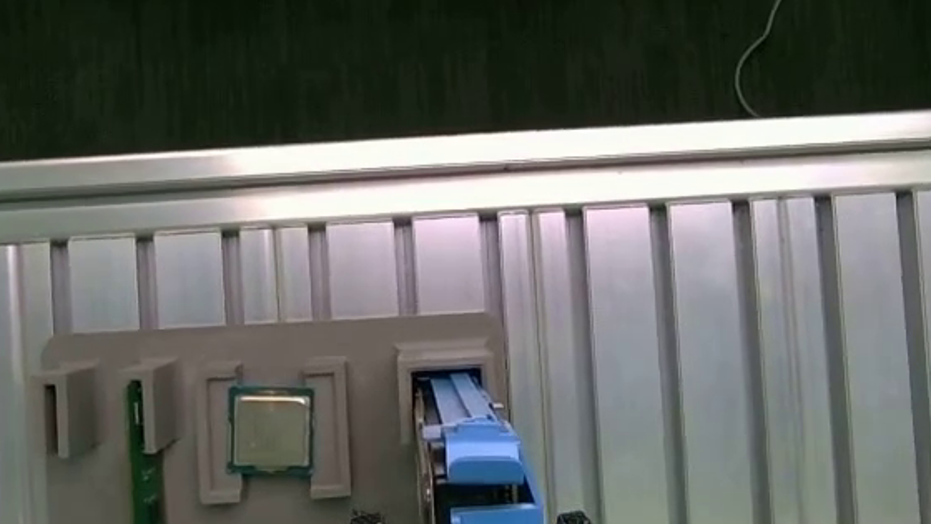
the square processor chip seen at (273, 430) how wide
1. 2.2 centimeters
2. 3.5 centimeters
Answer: 2
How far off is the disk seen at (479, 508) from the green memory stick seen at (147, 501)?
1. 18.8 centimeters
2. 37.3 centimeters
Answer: 1
